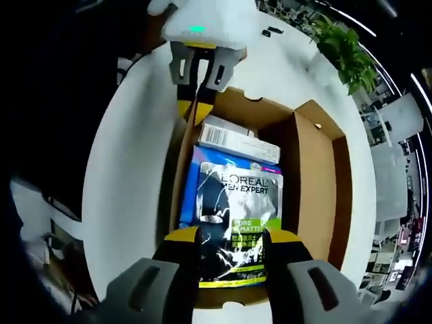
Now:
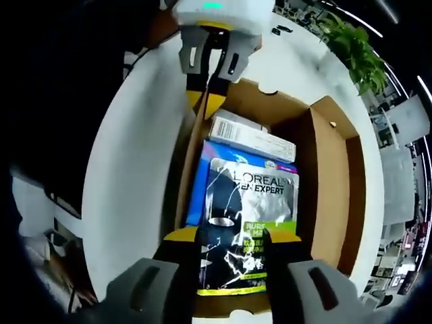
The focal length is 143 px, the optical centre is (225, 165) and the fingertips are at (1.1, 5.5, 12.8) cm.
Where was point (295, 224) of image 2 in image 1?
[280, 221]
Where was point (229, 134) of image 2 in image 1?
[216, 140]
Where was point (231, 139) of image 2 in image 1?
[218, 144]
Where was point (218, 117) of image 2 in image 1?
[206, 124]
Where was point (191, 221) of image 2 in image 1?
[184, 219]
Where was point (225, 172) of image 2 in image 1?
[213, 174]
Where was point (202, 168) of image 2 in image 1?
[193, 171]
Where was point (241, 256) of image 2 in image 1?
[231, 251]
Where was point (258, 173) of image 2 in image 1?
[244, 175]
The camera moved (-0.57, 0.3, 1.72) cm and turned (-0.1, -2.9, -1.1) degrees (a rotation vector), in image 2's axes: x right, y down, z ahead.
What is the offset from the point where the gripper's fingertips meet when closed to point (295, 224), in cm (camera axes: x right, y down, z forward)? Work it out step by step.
Same point in image 1: (280, 221)
Lens distortion: too large to triangulate
Estimated depth ≈ 15.9 cm
Right of the camera ≈ 9.2 cm
Down from the camera ≈ 7.7 cm
From the fingertips = (right, down, depth) - fingertips = (9.2, 7.7, 15.9) - (1.1, 5.5, 12.8) = (8.1, 2.2, 3.1) cm
Between the fingers? no
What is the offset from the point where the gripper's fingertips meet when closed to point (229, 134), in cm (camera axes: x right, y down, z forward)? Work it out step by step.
Same point in image 1: (216, 140)
Lens distortion: small
Corrected for the turn = (216, 140) rotated by (0.1, 2.9, 1.1) degrees = (224, 140)
Disparity in y = 140 - 134 = 6 px, too small to triangulate
Estimated depth ≈ 16.6 cm
Right of the camera = (x - centre x) · depth / focal length = (229 - 225) · 16.6 / 143 = 0.5 cm
Down from the camera = (y - centre y) · depth / focal length = (134 - 165) · 16.6 / 143 = -3.6 cm
From the fingertips = (right, down, depth) - fingertips = (0.5, -3.6, 16.6) - (1.1, 5.5, 12.8) = (-0.6, -9.1, 3.8) cm
Between the fingers? no
